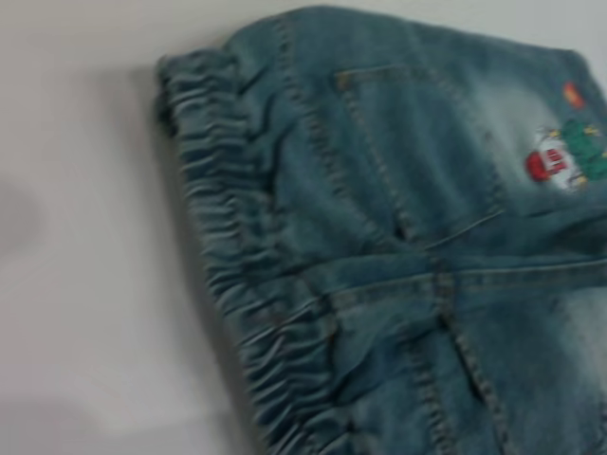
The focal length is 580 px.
Less than 0.2 metres between the lens and the shorts at x=408, y=237? (yes/no)
No.
Less than 0.4 metres between the lens and the ruffled waist at x=238, y=246? (yes/no)
Yes.
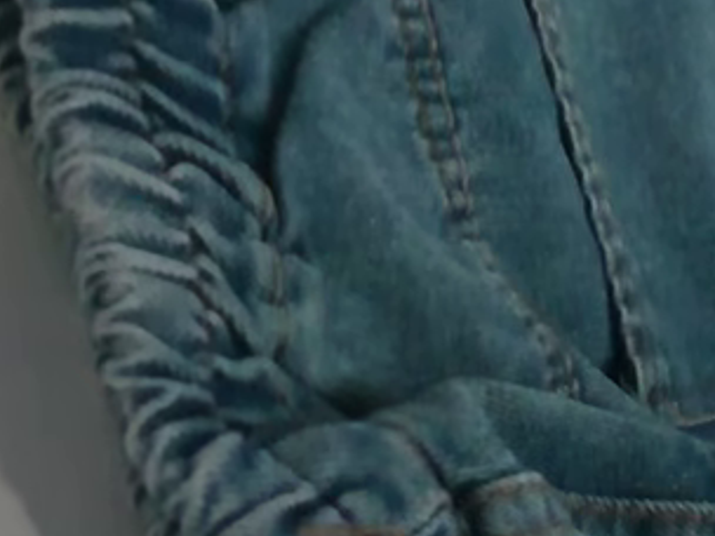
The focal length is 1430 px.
Less than 0.089 metres between the lens and the ruffled waist at x=146, y=304? (yes/no)
No.
Less than 0.1 metres between the lens and the surface at x=363, y=226? (yes/no)
No.
